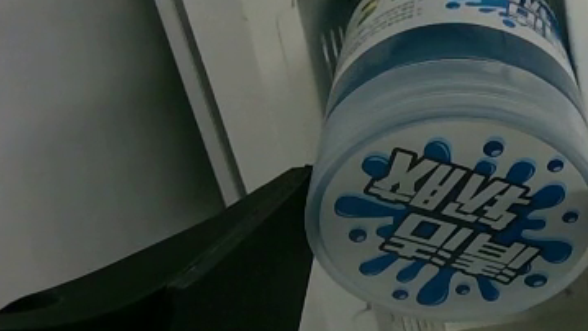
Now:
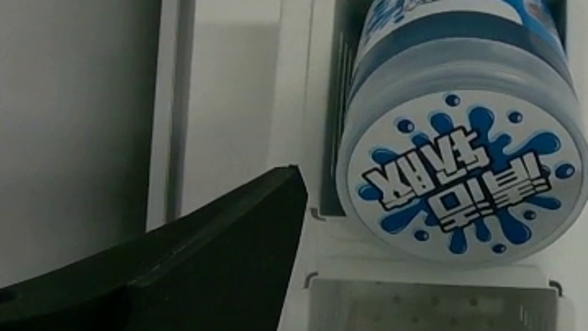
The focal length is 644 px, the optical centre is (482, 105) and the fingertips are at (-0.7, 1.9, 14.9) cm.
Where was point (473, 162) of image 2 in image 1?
[454, 203]
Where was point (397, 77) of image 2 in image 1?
[361, 117]
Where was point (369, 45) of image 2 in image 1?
[339, 71]
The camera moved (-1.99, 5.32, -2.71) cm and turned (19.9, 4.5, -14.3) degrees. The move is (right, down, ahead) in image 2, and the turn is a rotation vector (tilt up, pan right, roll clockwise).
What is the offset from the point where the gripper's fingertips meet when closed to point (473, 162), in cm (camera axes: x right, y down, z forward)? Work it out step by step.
In image 1: (454, 203)
Lens distortion: small
With the camera's turn undone = (454, 203) rotated by (-19.9, -4.5, 14.3) degrees = (339, 436)
Parallax in y = 436 - 162 = 274 px
Pixels from centre = 436 - 105 = 331 px
Depth = (focal length × move down - pixels from centre × move ahead) / parallax = (644 × 5.32 - 331 × (-2.71)) / 274 = (3426.08 - (-897.01)) / 274 = 4323.09 / 274 = 15.8 cm
Right of the camera = (x - centre x) × depth / focal length = (473 - 482) × 15.8 / 644 = -0.2 cm
Down from the camera = (y - centre y) × depth / focal length = (162 - 105) × 15.8 / 644 = 1.4 cm
From the fingertips = (right, down, depth) - fingertips = (-0.2, 1.4, 15.8) - (-0.7, 1.9, 14.9) = (0.5, -0.5, 0.9) cm
Would the fingertips close on that exact spot? maybe
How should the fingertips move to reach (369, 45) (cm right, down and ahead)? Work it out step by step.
In image 1: (339, 71)
Lens distortion: small
With the camera's turn undone = (339, 71) rotated by (-19.9, -4.5, 14.3) degrees = (264, 256)
Parallax in y = 256 - 45 = 211 px
Pixels from centre = 256 - 105 = 151 px
Depth = (focal length × move down - pixels from centre × move ahead) / parallax = (644 × 5.32 - 151 × (-2.71)) / 211 = (3426.08 - (-409.21)) / 211 = 3835.29 / 211 = 18.2 cm
Right of the camera = (x - centre x) × depth / focal length = (369 - 482) × 18.2 / 644 = -3.2 cm
Down from the camera = (y - centre y) × depth / focal length = (45 - 105) × 18.2 / 644 = -1.7 cm
From the fingertips = (right, down, depth) - fingertips = (-3.2, -1.7, 18.2) - (-0.7, 1.9, 14.9) = (-2.5, -3.6, 3.3) cm
Would the fingertips close on that exact spot? no
